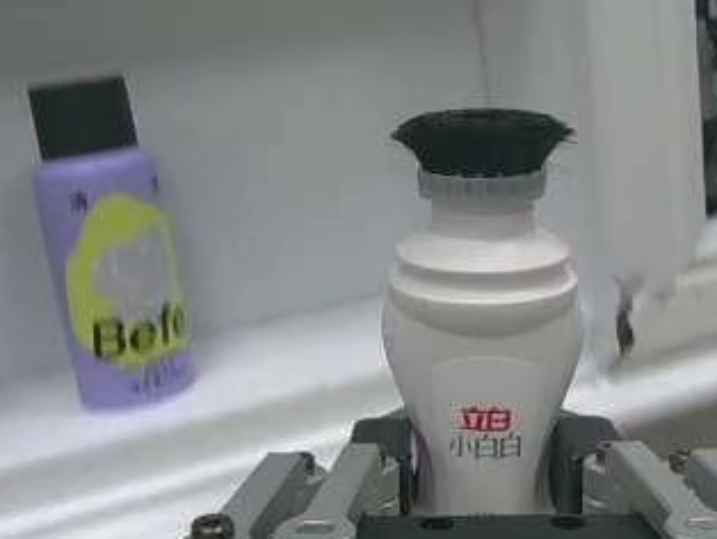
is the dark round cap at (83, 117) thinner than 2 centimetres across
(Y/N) N
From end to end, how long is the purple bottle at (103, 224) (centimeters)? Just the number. 12.0
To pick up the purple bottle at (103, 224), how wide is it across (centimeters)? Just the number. 4.3
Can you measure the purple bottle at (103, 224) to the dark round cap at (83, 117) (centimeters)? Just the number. 3.9
